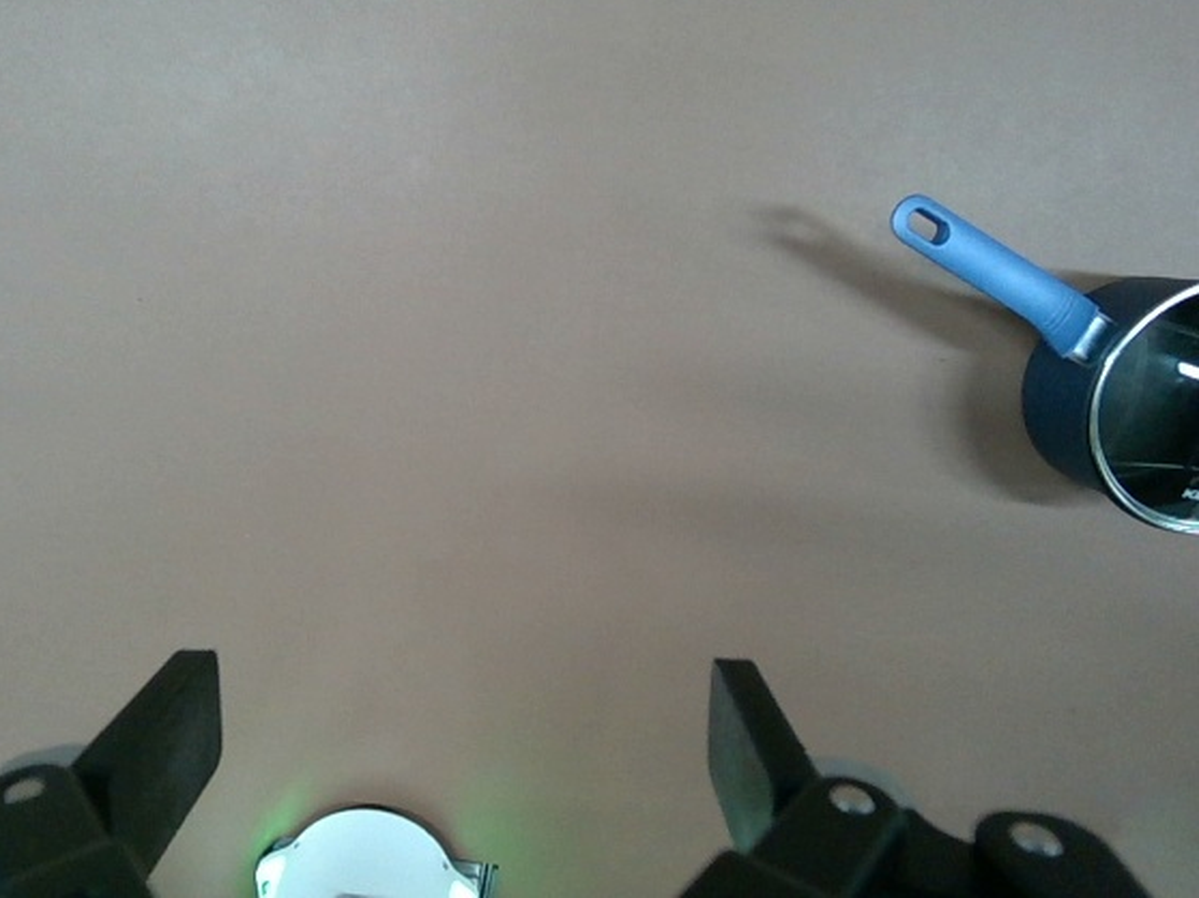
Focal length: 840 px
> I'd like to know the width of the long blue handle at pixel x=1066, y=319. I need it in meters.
roughly 0.031m
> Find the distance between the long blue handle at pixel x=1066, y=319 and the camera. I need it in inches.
20.4in.
